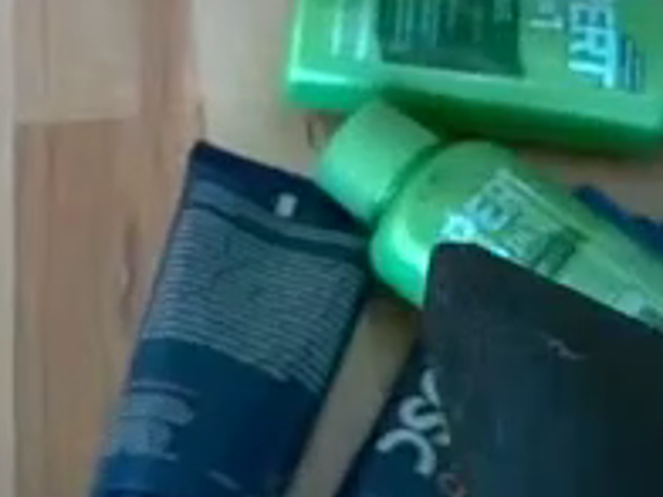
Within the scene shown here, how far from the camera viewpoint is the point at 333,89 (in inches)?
9.19

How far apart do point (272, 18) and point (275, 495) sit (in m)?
0.116

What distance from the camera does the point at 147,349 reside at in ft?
0.663

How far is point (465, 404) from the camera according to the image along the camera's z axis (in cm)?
10.4

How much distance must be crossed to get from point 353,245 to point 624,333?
13.9cm

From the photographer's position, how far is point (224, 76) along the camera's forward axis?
252 mm

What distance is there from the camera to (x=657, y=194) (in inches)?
9.81

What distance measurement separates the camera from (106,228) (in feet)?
0.758

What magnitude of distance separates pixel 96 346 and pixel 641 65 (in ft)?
0.402

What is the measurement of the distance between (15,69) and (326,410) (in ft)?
0.343

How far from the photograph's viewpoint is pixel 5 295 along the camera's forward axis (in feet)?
0.727

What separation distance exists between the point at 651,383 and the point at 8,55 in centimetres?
19.9

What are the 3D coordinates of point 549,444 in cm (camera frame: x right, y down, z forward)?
(1.6, 1.5, 9.2)

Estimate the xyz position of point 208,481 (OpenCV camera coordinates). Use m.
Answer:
(-0.021, 0.039, 0.187)

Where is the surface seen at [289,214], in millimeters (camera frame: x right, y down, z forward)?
(-9, -7, 233)

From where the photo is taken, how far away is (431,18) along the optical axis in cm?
23.4

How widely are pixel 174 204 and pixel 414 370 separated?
0.060m

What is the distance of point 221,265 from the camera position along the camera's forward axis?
215 mm
